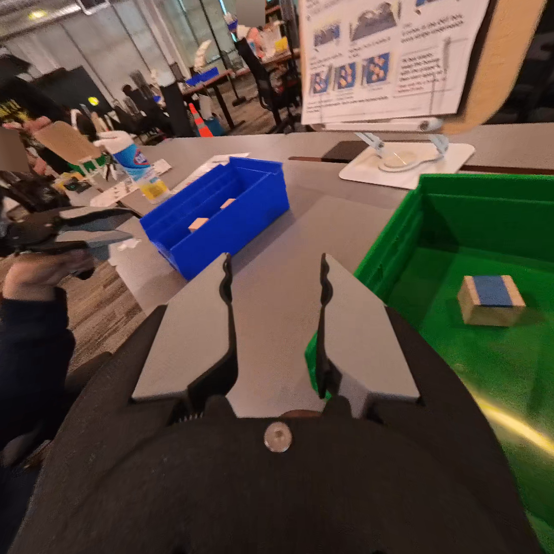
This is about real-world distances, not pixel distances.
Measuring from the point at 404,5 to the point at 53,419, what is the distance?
0.885m

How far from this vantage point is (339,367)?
0.068m

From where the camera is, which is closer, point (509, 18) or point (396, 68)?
point (509, 18)

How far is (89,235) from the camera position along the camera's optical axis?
1.214 feet

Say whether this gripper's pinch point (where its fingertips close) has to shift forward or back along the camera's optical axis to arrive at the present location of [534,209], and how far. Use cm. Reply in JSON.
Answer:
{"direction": "forward", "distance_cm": 9.9}

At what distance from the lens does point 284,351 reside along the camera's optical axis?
12.43 inches

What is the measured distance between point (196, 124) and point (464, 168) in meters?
3.630

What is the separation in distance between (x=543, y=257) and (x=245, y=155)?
0.868 meters

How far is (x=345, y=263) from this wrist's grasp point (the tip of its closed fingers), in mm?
254

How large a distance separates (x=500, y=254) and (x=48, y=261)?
0.657 meters

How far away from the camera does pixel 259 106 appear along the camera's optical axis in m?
4.695

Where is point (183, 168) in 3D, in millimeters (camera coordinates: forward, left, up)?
(1044, 421, 487)

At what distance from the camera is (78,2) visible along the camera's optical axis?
4872 millimetres

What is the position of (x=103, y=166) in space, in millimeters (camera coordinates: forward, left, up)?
(1651, 1232, 782)

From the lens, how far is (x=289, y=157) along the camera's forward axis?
2.403ft

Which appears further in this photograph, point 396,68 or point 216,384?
point 396,68

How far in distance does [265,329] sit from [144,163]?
2.503ft

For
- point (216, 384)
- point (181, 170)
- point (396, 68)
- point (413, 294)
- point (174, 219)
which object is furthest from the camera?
point (181, 170)

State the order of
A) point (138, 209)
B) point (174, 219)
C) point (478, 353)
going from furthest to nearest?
point (138, 209) > point (174, 219) > point (478, 353)

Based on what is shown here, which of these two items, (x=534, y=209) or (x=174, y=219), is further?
(x=174, y=219)

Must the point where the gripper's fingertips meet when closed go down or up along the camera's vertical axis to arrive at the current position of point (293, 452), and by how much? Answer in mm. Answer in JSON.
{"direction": "down", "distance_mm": 50}

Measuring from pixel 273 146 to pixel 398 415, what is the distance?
0.941 meters

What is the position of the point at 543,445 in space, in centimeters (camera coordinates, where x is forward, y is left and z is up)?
(18.8, -21.5, -13.6)

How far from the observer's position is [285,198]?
20.41 inches

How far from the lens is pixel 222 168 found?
60.1 centimetres

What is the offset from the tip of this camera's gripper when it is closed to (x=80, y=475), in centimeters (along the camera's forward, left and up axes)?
(-10.6, 3.9, -5.4)

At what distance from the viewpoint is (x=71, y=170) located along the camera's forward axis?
2195mm
